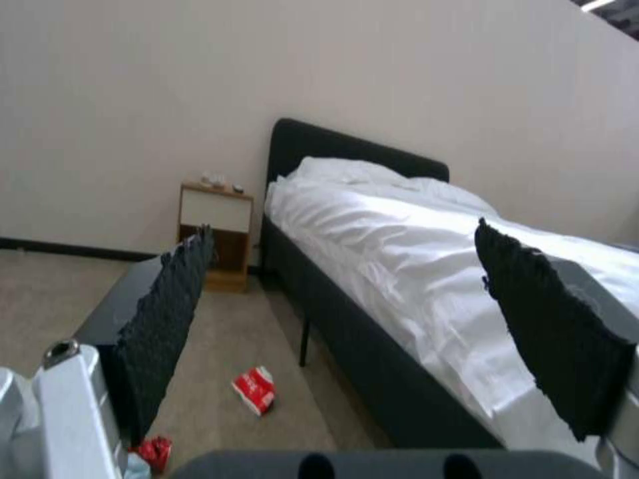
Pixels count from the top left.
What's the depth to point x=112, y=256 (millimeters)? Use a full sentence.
The camera is separated from point x=112, y=256 by 1944 millimeters.
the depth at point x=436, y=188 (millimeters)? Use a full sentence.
Point x=436, y=188 appears at a camera distance of 2177 millimeters.
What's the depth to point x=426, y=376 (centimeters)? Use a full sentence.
In this image, the depth of point x=426, y=376 is roughly 63.5 centimeters.
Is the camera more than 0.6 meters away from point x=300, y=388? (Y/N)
Y
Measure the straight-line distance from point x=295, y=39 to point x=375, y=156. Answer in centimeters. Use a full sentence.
Between point x=295, y=39 and point x=375, y=156, the distance is 81.5 centimeters.
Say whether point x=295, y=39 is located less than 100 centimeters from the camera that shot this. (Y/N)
N
